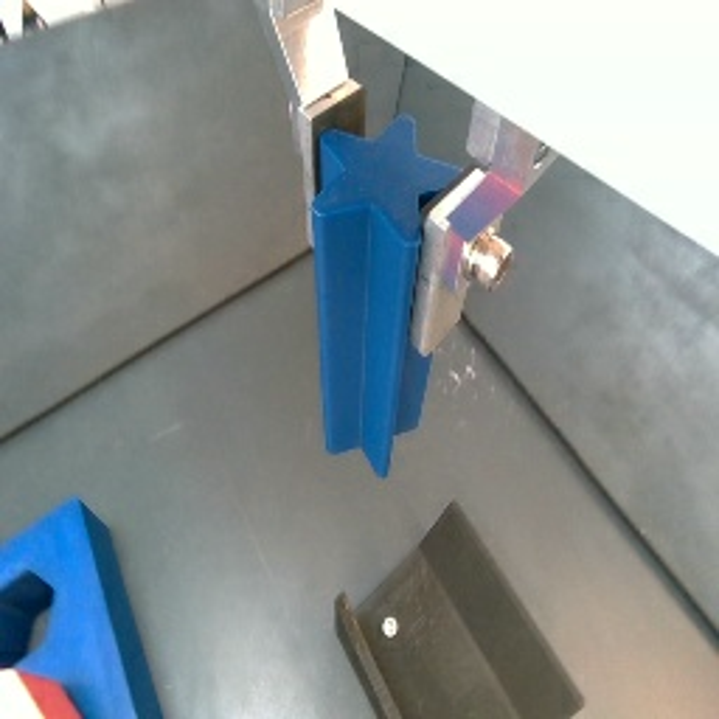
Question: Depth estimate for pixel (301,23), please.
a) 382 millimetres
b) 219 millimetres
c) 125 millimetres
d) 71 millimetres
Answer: c

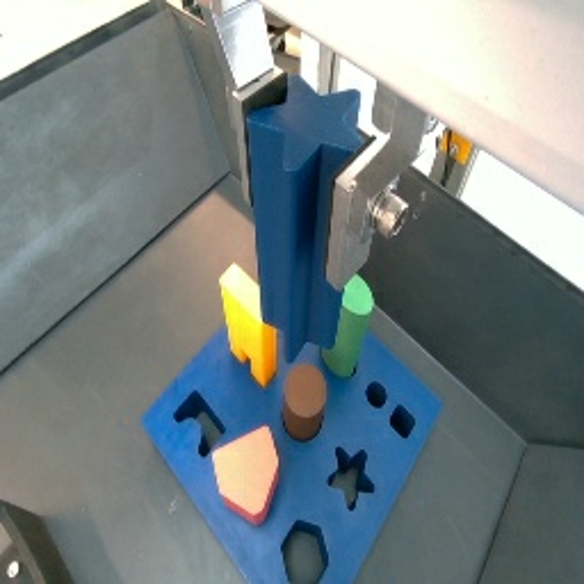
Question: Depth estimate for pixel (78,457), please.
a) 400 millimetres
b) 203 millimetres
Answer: a

